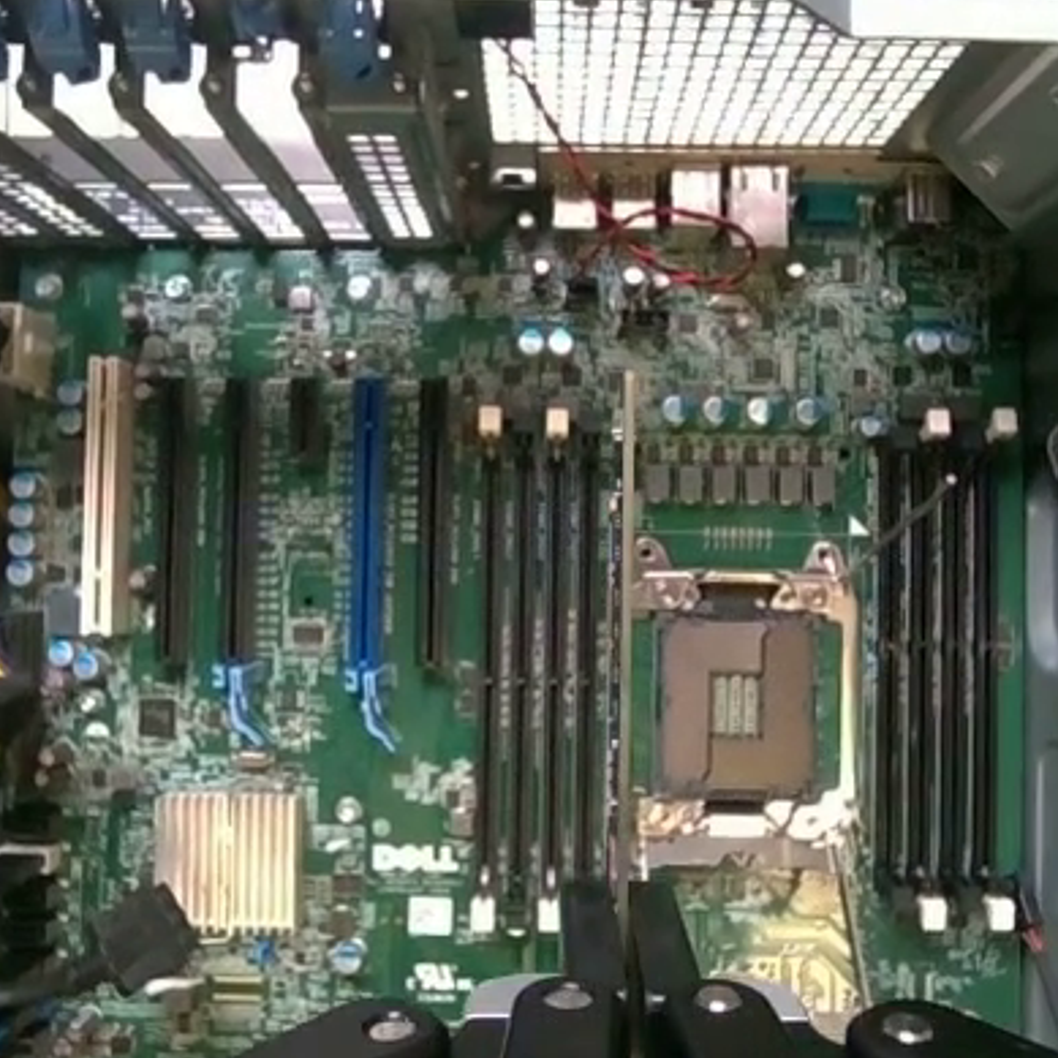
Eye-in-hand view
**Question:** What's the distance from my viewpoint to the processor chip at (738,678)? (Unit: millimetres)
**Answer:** 338

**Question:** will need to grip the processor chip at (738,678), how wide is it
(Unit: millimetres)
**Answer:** 48

